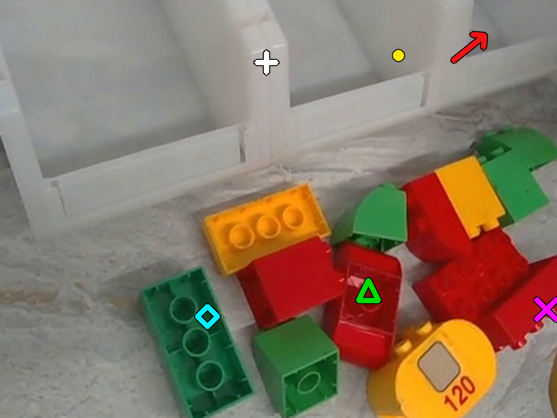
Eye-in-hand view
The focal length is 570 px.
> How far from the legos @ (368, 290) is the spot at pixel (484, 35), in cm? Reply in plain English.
Somewhere around 23.2 centimetres.
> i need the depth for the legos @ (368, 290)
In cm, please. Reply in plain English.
That's 30.0 centimetres.
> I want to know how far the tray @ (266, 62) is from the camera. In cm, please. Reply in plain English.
I'd say 25.9 centimetres.
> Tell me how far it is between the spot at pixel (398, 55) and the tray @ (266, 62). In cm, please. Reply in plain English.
~12.0 centimetres
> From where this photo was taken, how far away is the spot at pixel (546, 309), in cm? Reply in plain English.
31.8 centimetres from the camera.
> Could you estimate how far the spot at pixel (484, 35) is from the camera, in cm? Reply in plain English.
The camera is 41.4 centimetres from the spot at pixel (484, 35).
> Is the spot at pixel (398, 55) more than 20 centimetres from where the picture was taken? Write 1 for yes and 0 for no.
1
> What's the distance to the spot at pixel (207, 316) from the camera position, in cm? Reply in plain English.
Depth: 27.6 centimetres.
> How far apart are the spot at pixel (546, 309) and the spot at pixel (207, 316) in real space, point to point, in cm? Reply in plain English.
Looks like 18.6 centimetres.
